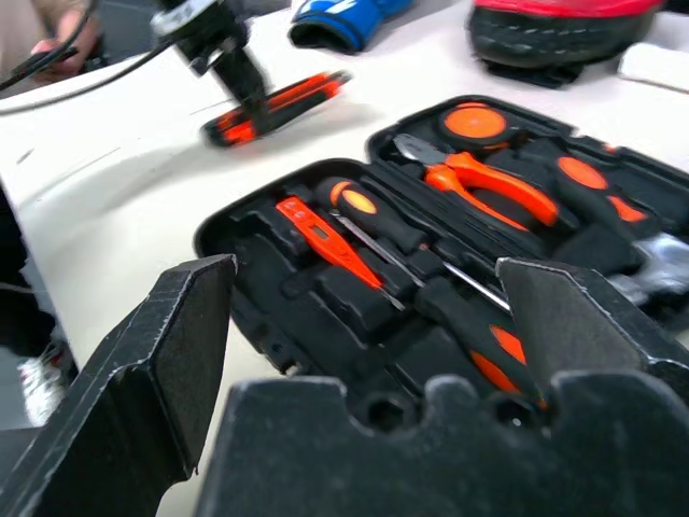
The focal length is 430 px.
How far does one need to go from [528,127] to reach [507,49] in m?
0.129

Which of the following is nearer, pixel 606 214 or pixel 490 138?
pixel 606 214

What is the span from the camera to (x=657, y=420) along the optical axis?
0.047 meters

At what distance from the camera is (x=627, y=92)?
40.8 centimetres

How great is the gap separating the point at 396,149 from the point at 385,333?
6.37 inches

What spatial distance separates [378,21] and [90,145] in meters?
0.381

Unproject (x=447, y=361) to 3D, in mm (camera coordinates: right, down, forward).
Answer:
(51, 51, 211)

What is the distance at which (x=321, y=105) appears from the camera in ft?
1.442

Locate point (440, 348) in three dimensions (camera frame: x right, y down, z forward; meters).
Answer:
(0.049, 0.046, 0.215)

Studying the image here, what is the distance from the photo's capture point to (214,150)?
1.305 ft

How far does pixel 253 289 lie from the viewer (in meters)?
0.266

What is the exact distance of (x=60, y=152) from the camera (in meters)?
0.429

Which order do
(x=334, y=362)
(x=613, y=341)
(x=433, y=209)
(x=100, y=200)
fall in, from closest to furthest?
(x=613, y=341) → (x=334, y=362) → (x=433, y=209) → (x=100, y=200)

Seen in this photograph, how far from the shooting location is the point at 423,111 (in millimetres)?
359

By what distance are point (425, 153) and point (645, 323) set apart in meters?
0.272

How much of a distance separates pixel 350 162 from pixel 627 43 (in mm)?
331

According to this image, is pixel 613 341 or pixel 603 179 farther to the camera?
pixel 603 179

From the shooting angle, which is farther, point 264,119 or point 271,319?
point 264,119

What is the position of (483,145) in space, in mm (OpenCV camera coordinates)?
(104, -83, 320)

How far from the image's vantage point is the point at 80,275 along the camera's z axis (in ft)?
0.997

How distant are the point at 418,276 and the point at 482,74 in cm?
31.5

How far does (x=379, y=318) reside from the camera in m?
0.234

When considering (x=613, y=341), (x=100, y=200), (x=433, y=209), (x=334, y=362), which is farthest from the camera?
(x=100, y=200)
